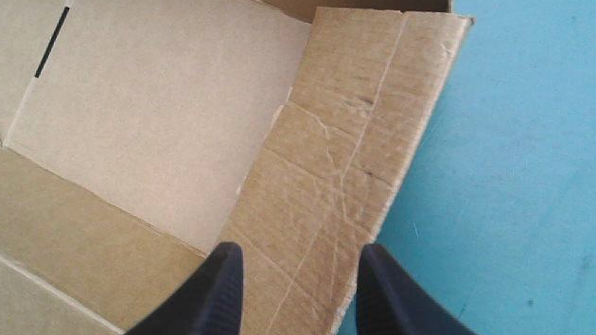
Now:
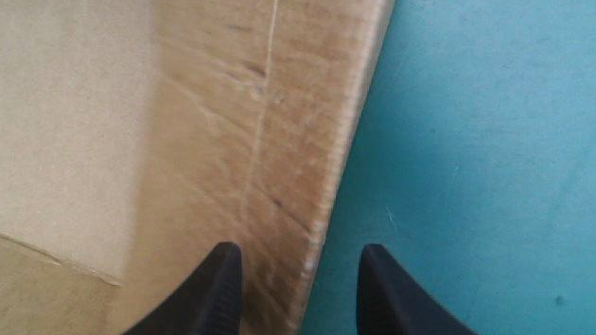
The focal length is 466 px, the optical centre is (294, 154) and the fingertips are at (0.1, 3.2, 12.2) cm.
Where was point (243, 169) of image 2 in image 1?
[346, 157]
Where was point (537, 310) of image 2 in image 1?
[514, 309]
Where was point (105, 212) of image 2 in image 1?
[203, 201]
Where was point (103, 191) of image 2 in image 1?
[205, 185]
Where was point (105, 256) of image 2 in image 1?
[196, 234]
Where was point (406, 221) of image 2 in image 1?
[426, 233]
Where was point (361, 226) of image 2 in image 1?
[395, 231]
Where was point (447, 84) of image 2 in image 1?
[467, 142]
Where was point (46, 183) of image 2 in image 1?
[162, 174]
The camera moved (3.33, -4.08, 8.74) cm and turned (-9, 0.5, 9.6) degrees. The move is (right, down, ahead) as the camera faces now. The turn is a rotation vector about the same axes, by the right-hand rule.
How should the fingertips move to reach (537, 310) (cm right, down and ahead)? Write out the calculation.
Match in image 1: (514, 309)
Lens distortion: small
Without the rotation = (514, 309) rotated by (9, -0.5, -9.6) degrees = (518, 195)
Shift in y = 195 - 310 = -115 px
Pixels from centre = 195 - 154 = 41 px
Depth = (focal length · move down - pixels from centre · move ahead) / shift = (466 · (-4.08) - 41 · 8.74) / (-115) = (-1901.28 - 358.34) / (-115) = -2259.62 / (-115) = 19.6 cm
Right of the camera = (x - centre x) · depth / focal length = (537 - 294) · 19.6 / 466 = 10.2 cm
Down from the camera = (y - centre y) · depth / focal length = (310 - 154) · 19.6 / 466 = 6.6 cm
From the fingertips = (right, down, depth) - fingertips = (10.2, 6.6, 19.6) - (0.1, 3.2, 12.2) = (10.1, 3.4, 7.4) cm
Between the fingers? no
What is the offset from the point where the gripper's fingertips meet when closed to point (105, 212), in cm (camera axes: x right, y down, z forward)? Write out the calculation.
Match in image 1: (203, 201)
Lens distortion: small
Without the rotation = (203, 201) rotated by (9, -0.5, -9.6) degrees = (202, 143)
Shift in x = 202 - 105 = 97 px
Pixels from centre = 202 - 294 = -92 px
Depth = (focal length · move right - pixels from centre · move ahead) / shift = (466 · 3.33 - (-92) · 8.74) / 97 = (1551.78 - (-804.08)) / 97 = 2355.86 / 97 = 24.3 cm
Right of the camera = (x - centre x) · depth / focal length = (105 - 294) · 24.3 / 466 = -9.9 cm
Down from the camera = (y - centre y) · depth / focal length = (212 - 154) · 24.3 / 466 = 3.0 cm
From the fingertips = (right, down, depth) - fingertips = (-9.9, 3.0, 24.3) - (0.1, 3.2, 12.2) = (-10.0, -0.2, 12.1) cm
Between the fingers? no
